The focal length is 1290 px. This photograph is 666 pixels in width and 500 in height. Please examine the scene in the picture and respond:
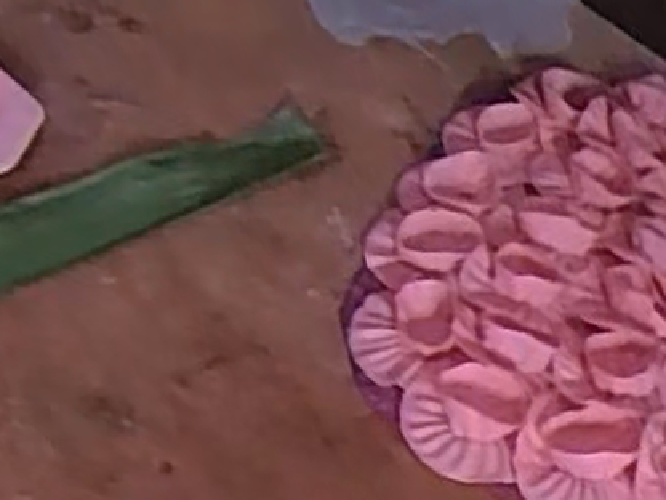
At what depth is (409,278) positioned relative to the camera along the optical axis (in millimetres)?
710

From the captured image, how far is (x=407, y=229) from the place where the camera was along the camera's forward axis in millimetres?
727

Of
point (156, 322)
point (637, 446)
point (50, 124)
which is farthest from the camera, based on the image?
point (50, 124)

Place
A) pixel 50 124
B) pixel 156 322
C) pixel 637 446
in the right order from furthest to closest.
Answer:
1. pixel 50 124
2. pixel 156 322
3. pixel 637 446

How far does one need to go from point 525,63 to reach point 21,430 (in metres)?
0.404

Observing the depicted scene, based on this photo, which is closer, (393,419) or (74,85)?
(393,419)

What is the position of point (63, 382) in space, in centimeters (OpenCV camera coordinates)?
(-13.7, 6.8, 66.7)

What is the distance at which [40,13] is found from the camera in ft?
2.816

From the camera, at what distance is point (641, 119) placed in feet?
2.598

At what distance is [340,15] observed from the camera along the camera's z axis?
0.875 meters

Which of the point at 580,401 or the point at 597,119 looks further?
the point at 597,119

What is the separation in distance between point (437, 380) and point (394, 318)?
5.1 cm

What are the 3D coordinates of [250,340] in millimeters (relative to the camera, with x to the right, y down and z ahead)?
(-43, 48, 682)

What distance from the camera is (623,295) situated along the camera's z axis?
0.683 metres

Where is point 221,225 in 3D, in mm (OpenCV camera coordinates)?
(-63, -14, 742)

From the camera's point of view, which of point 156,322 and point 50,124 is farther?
point 50,124

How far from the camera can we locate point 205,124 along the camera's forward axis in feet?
2.633

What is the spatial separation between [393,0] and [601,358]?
33.5 centimetres

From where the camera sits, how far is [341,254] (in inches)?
28.87

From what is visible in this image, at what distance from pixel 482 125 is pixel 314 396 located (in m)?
0.230

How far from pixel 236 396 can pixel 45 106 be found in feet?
0.818

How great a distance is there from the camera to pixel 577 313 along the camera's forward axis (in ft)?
2.248

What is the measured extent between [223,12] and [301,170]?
0.587ft
